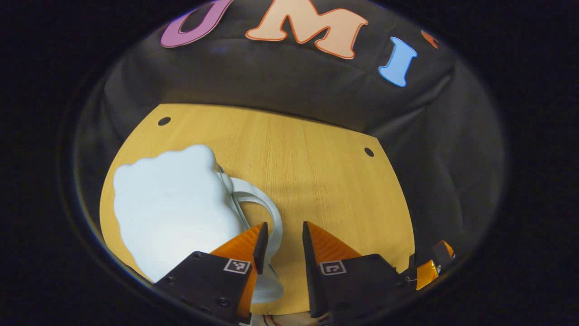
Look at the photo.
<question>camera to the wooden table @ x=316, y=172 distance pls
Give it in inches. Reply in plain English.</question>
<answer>The distance between the lens and the wooden table @ x=316, y=172 is 16.3 inches.</answer>
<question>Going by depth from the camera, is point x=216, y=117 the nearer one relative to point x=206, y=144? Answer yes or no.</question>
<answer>No</answer>
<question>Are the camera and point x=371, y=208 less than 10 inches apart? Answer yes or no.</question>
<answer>No</answer>
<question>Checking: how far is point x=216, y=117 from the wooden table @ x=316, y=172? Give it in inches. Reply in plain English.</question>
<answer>The real-world distance between point x=216, y=117 and the wooden table @ x=316, y=172 is approximately 15.9 inches.</answer>
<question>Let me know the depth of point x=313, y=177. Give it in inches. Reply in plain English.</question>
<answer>The distance between the camera and point x=313, y=177 comes out to 15.8 inches.</answer>
